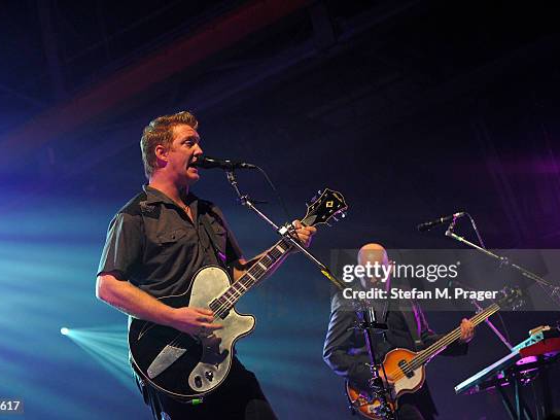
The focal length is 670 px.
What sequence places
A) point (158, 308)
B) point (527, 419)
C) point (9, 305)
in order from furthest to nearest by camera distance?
point (9, 305) > point (527, 419) > point (158, 308)

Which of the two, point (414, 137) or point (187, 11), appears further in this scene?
point (414, 137)

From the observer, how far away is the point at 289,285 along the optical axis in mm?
8431

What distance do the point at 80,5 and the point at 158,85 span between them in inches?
47.4

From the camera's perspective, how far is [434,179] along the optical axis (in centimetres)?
876

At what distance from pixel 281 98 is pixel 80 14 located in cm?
236

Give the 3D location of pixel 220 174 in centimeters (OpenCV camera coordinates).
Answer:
(-71, -43, 807)

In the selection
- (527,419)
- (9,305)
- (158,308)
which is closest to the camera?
(158,308)

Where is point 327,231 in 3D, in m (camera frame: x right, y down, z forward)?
(0.61, 0.27, 8.56)

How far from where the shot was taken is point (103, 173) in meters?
7.48

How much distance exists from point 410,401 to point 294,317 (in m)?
3.03

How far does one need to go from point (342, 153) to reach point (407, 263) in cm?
152

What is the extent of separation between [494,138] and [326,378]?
11.7ft

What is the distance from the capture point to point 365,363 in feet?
16.8

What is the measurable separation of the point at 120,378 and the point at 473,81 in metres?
5.10

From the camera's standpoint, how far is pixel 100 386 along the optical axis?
25.3ft

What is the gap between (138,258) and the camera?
10.5 feet

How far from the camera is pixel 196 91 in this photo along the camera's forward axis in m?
6.73

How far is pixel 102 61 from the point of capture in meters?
6.68

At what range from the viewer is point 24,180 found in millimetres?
7295

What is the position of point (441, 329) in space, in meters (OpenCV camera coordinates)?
(1.94, 1.44, 8.10)

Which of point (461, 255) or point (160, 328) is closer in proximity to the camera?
point (160, 328)
